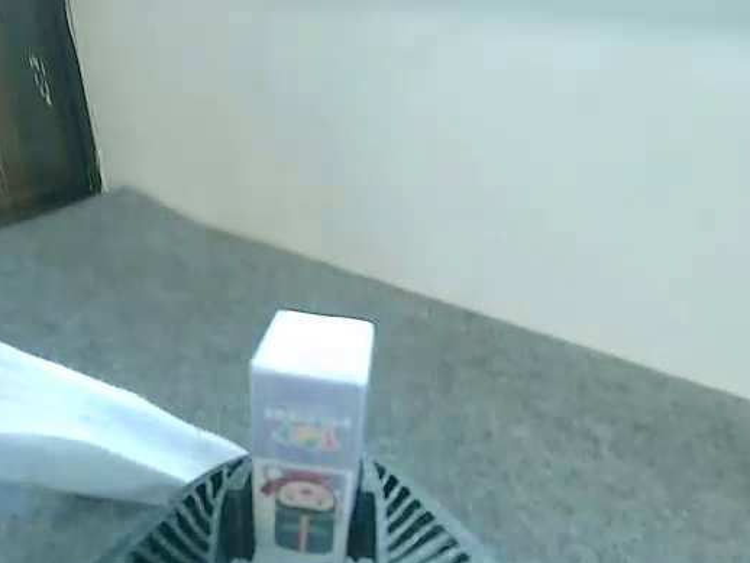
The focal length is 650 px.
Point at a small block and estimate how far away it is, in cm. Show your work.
Position in the image: (310, 463)
Edges: (252, 466), (360, 476)
Apparent span = √((360 − 252)² + (476 − 466)²) = 108 px
Actual span ≈ 1.9 cm
Distance from the camera = focal length × actual span ÷ apparent span = 650 × 1.9 ÷ 108 = 11.4 cm
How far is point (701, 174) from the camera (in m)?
0.369
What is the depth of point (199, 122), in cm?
59.2
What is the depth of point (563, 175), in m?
0.415
